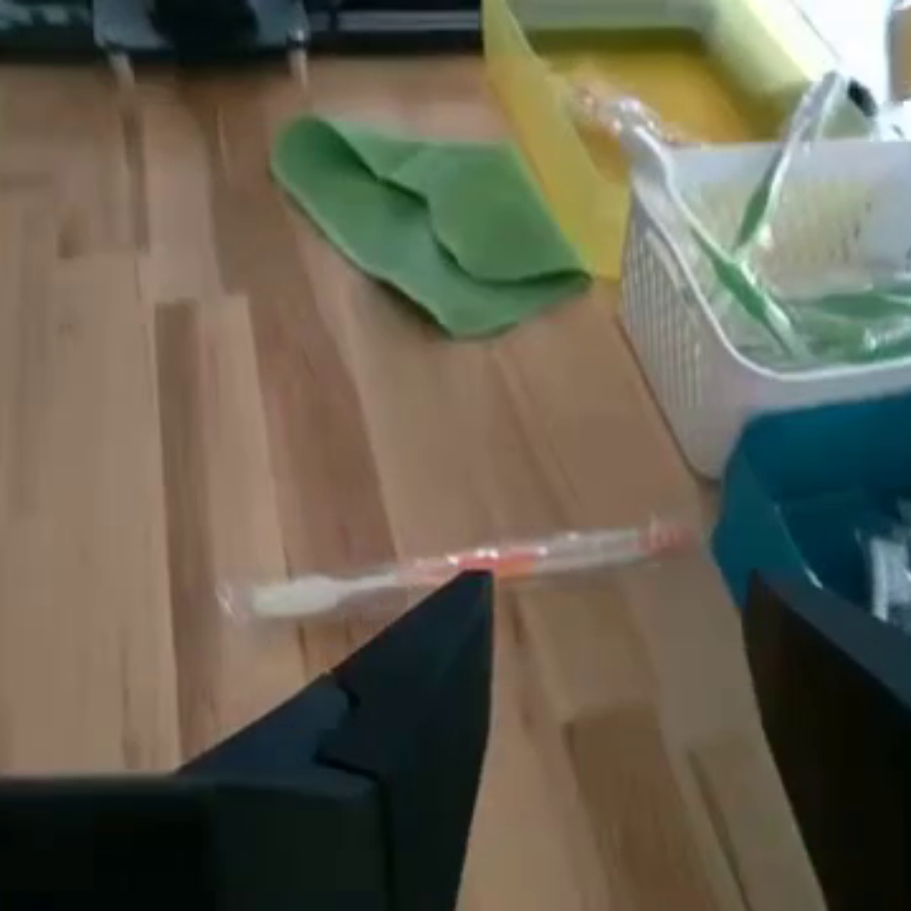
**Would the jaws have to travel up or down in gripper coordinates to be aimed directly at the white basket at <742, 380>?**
To aim directly at the white basket at <742, 380>, the end effector must shift, in its own frame, down.

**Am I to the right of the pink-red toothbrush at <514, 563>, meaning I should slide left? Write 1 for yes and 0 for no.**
1

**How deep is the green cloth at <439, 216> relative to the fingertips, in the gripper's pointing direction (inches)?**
Approximately 14.8 inches.

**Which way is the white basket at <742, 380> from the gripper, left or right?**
right

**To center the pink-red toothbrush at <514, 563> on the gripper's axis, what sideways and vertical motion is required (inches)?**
The gripper should go 1.1 inches left and 4.3 inches down.

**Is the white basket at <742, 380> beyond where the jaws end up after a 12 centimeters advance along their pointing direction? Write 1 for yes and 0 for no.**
1

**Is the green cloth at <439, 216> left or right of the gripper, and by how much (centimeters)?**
Roughly 7.6 centimeters left.

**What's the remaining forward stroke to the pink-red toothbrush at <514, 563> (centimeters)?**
The pink-red toothbrush at <514, 563> is 21.3 centimeters ahead.

